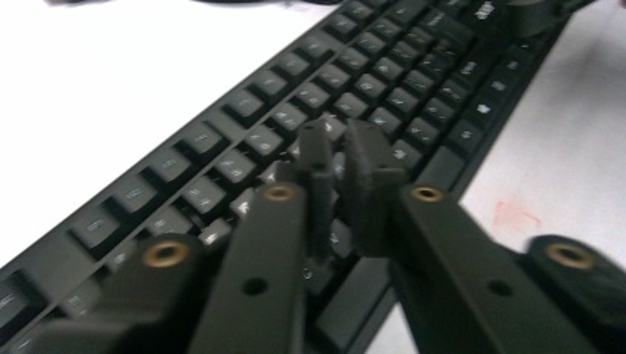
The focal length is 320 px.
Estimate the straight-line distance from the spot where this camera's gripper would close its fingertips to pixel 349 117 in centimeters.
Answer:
6.6

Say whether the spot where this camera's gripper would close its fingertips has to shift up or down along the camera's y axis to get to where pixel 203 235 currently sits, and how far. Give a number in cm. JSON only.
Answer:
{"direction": "down", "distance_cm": 2.8}

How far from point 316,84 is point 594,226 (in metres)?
0.174

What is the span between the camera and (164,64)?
19.7 centimetres

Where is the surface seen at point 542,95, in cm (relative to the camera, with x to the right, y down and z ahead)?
(15.9, -5.7, 22.1)

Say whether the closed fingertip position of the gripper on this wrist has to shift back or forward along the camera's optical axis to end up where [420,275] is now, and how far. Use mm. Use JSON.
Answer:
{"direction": "back", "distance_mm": 43}

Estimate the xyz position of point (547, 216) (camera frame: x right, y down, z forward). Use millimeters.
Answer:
(130, 22, 177)

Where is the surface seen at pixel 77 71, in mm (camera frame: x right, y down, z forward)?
(-139, -62, 187)

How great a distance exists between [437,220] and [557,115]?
0.208 m

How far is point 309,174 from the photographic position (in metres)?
0.081

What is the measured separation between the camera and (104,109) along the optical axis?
0.177 metres

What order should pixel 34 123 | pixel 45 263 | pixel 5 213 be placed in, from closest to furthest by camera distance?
pixel 45 263 < pixel 5 213 < pixel 34 123

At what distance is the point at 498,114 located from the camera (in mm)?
187

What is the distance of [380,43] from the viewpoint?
19.3 cm

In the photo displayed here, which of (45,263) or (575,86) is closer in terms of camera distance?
(45,263)

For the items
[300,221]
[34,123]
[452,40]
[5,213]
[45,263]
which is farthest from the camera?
[452,40]

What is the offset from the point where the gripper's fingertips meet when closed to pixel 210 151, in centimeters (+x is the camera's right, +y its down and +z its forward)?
(-5.2, -0.7, 4.0)

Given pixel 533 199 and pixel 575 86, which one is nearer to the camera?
pixel 533 199

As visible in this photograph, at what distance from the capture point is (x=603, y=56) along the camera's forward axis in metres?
0.247

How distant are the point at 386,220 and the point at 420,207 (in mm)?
12

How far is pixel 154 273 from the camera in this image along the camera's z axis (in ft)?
0.180

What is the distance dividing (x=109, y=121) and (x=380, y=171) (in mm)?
162

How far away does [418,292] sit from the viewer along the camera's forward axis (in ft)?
0.213

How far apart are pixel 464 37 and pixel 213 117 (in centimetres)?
16.6

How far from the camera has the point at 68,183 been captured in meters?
0.155

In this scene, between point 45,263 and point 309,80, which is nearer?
point 45,263

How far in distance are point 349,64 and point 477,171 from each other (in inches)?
3.62
